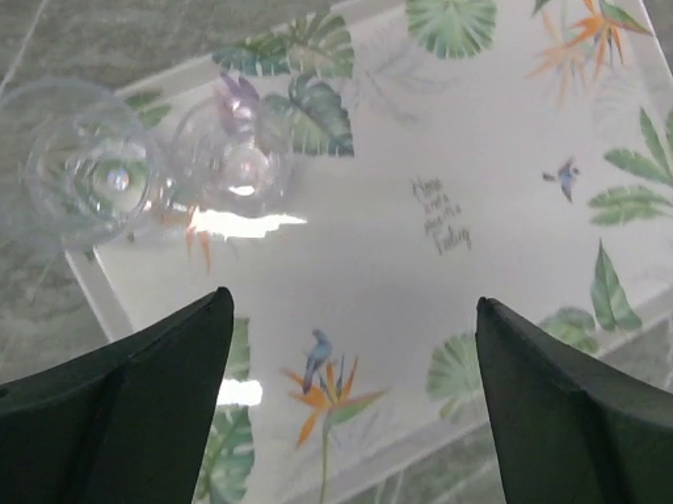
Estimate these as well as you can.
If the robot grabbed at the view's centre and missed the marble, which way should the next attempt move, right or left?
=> left
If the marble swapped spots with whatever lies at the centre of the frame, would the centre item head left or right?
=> left
